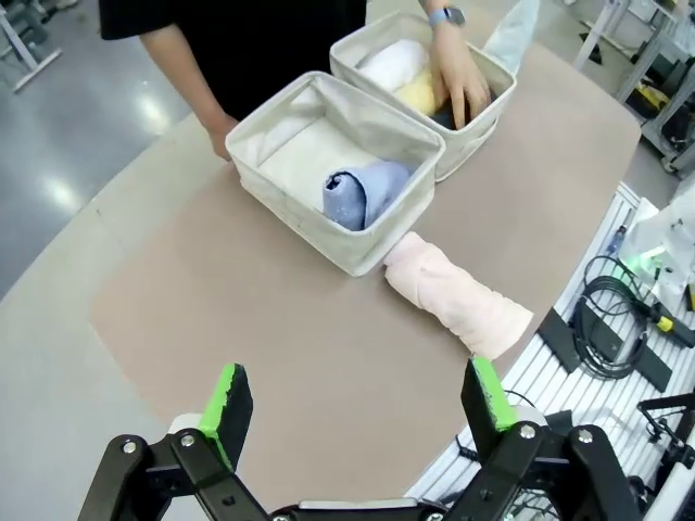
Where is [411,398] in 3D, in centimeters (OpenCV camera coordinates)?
(9.6, 19.8, 55.2)

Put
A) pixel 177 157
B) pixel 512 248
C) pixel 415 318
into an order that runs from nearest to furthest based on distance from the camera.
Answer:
pixel 415 318 → pixel 512 248 → pixel 177 157

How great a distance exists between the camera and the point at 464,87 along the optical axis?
23.21 inches

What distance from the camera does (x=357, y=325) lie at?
1.932ft

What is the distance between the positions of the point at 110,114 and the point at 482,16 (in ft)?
6.619

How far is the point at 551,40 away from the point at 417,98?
7.907 feet

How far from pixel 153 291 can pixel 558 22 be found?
10.598ft

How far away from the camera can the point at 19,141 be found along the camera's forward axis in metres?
1.828

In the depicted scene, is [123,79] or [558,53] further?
[558,53]

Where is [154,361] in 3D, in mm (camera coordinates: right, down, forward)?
(-304, 155, 561)

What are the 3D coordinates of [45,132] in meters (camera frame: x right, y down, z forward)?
(-1.885, -0.825, 1.846)

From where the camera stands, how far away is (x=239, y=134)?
593mm

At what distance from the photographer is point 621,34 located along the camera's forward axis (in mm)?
2338

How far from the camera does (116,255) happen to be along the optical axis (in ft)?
5.006

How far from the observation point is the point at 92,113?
188.6 centimetres

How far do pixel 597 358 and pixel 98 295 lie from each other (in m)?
0.987

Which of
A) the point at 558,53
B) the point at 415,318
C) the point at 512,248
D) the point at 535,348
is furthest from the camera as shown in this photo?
the point at 558,53

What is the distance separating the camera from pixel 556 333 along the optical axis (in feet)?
2.355

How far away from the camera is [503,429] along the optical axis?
97mm

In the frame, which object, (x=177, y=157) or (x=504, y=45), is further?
(x=177, y=157)

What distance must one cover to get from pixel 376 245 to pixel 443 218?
0.465ft

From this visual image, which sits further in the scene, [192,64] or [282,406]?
[192,64]

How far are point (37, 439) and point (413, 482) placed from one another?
65.81 inches
